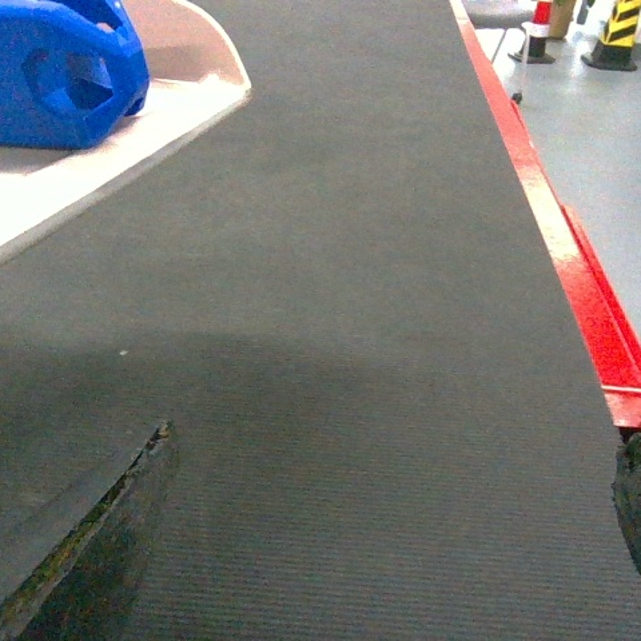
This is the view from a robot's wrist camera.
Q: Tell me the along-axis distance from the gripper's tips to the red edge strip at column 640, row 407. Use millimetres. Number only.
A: 174
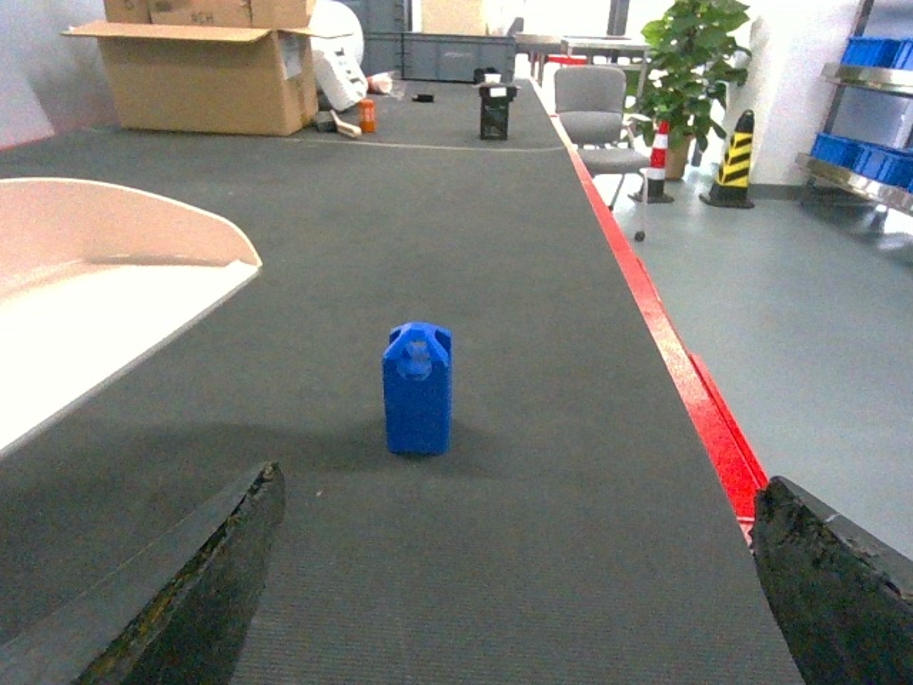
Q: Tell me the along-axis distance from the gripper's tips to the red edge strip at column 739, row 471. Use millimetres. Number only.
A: 248
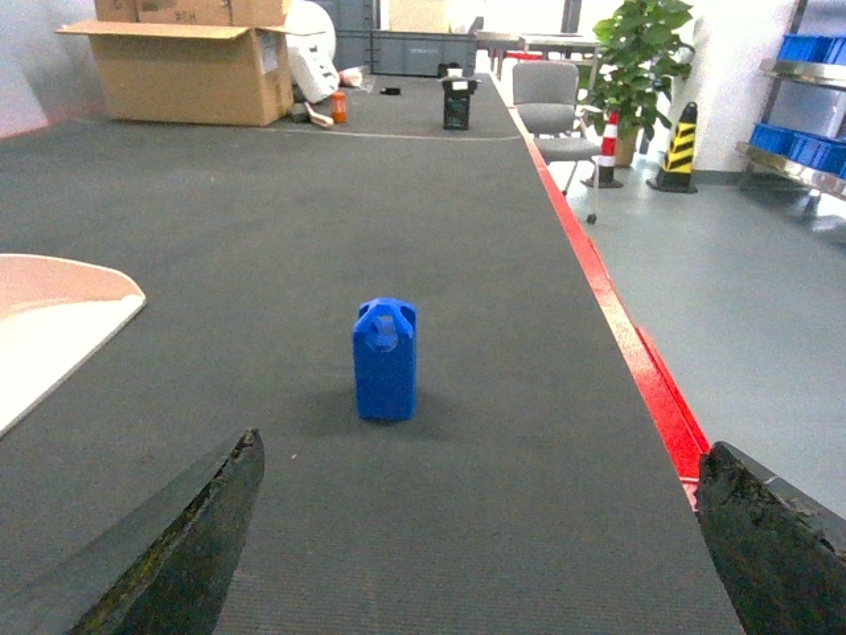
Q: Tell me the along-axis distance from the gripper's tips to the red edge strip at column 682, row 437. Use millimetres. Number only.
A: 247
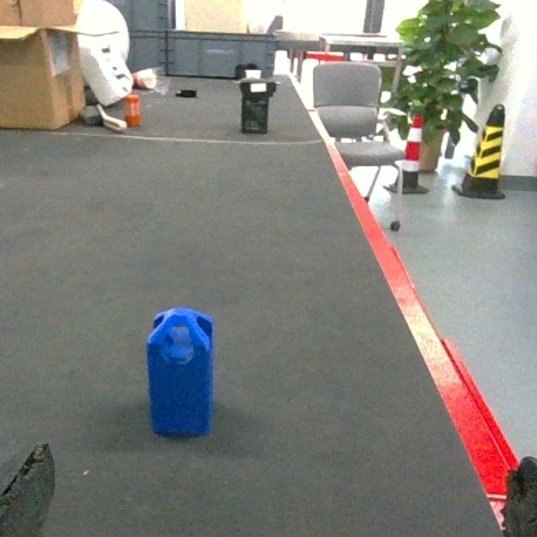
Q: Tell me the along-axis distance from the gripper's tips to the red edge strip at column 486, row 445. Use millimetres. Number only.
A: 255
